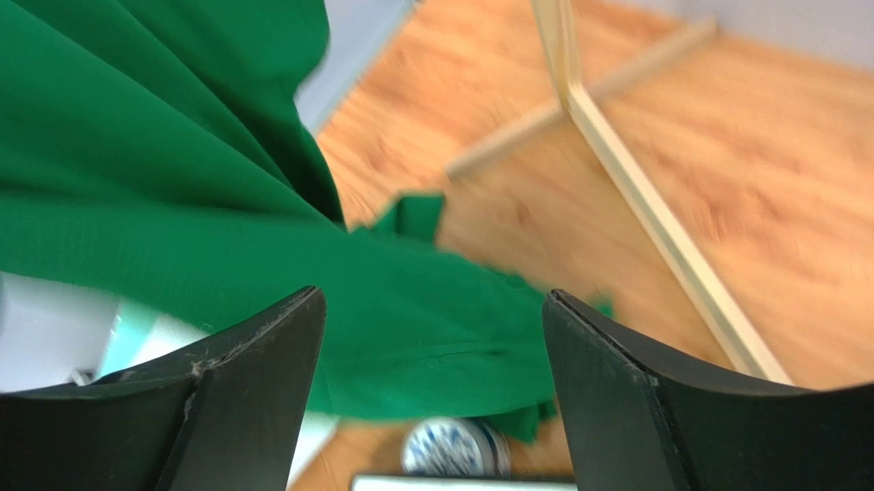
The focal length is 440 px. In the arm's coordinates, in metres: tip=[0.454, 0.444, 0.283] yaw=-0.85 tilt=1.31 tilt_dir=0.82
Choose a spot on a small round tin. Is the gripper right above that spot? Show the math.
Small round tin: at (453, 447)
Going straight down, the gripper lands at: (545, 376)
Offset right in the picture ≈ -0.057 m
Offset up in the picture ≈ -0.053 m
Picture right, in the arm's axes = (cos(yaw), sin(yaw)) = (cos(-0.85), sin(-0.85)) = (0.660, -0.751)
Picture up, in the arm's axes = (-sin(yaw), cos(yaw)) = (0.751, 0.660)
Move = offset right × picture right + offset up × picture up = -0.057 × (0.660, -0.751) + (-0.053) × (0.751, 0.660) = (-0.077, 0.008) m
Goal = tip + move = (0.454, 0.444) + (-0.077, 0.008) = (0.377, 0.452) m
Length of the move = √((-0.077)² + 0.008²) = 0.077 m
Lined up (within 0.02 m)? 0.077 ≥ 0.02, so no
